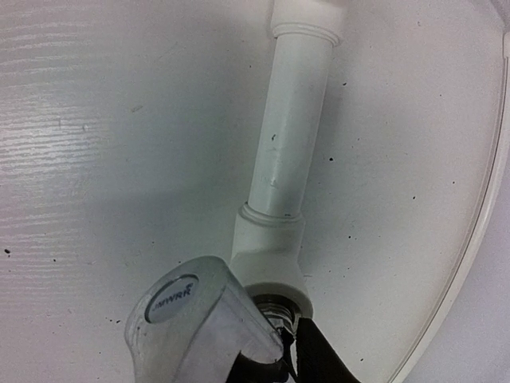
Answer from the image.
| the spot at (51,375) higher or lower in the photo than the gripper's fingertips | lower |
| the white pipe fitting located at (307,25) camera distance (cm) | 10 |
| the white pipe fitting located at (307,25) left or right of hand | right |
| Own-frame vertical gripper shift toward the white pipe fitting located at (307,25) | up |
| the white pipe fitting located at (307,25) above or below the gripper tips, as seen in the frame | above |
